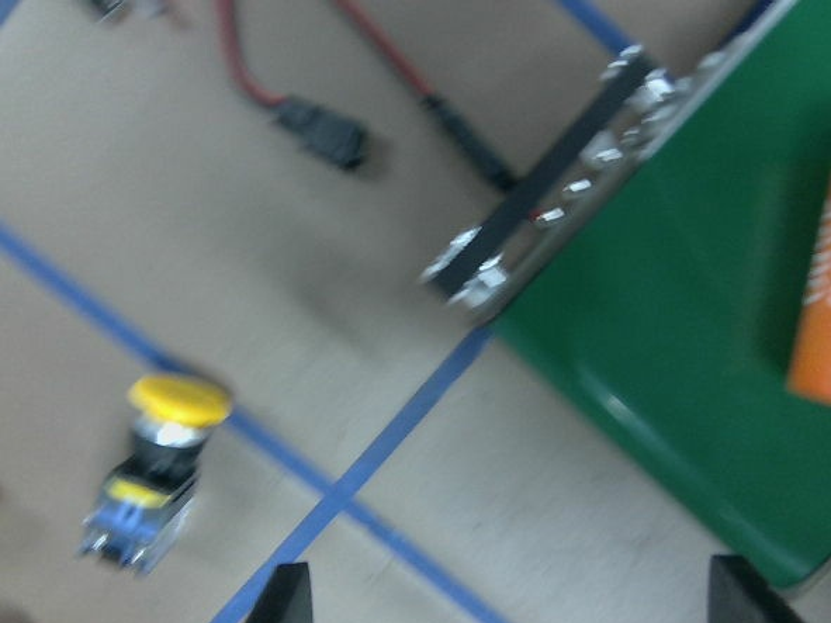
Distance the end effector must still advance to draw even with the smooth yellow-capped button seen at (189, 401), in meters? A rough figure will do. 0.12 meters.
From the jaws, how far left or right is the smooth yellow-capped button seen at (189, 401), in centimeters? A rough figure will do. Left 12 centimeters.
